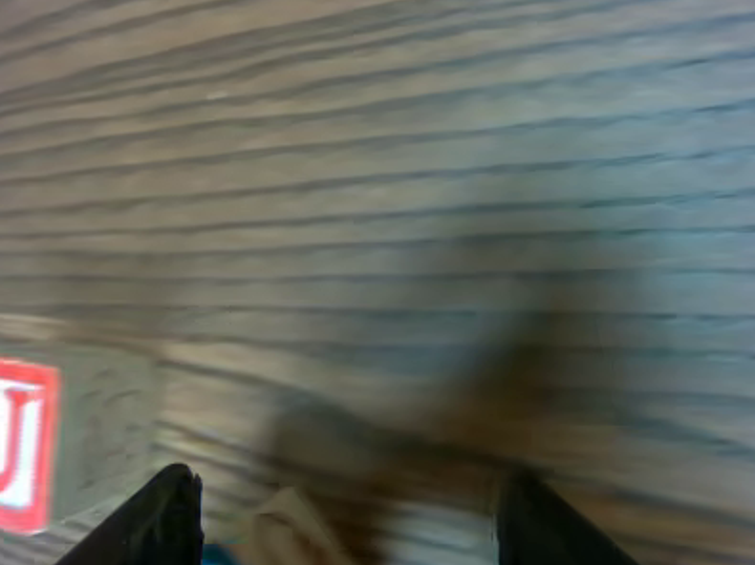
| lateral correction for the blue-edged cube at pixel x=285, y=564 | left |
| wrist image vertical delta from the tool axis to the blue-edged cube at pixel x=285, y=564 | 0.018 meters down |
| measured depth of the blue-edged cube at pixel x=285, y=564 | 0.106 meters |
